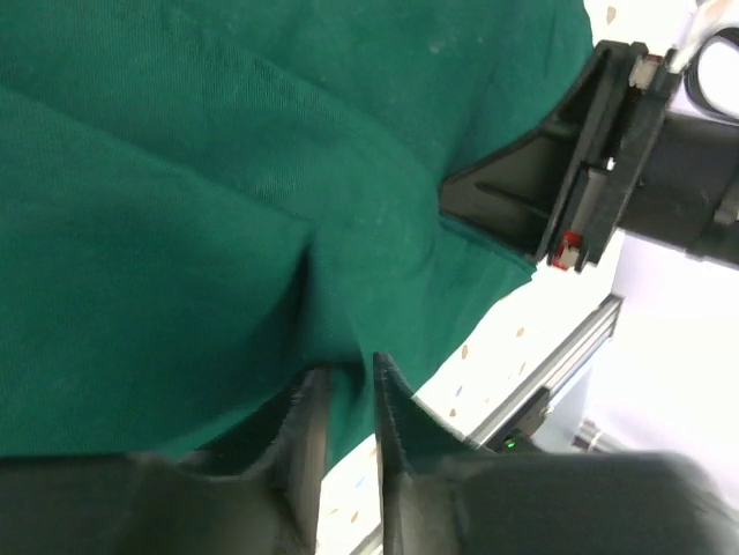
**Question:** Can you tell me which is farther away, point <12, 301> or point <390, 180>?
Options: point <12, 301> | point <390, 180>
**Answer:** point <390, 180>

**Question:** how far between point <150, 385> and point <595, 274>
Options: 1157 millimetres | 534 millimetres
**Answer:** 534 millimetres

**Question:** Which sits in front relative to the camera, point <613, 31> or point <149, 266>?
Options: point <149, 266> | point <613, 31>
**Answer:** point <149, 266>

**Question:** Compared with point <595, 274>, is point <150, 385> closer to the camera?
Options: Yes | No
**Answer:** Yes

**Question:** How distant is point <579, 309> from point <613, 31>?
Options: 135 millimetres | 208 millimetres | 322 millimetres
**Answer:** 322 millimetres

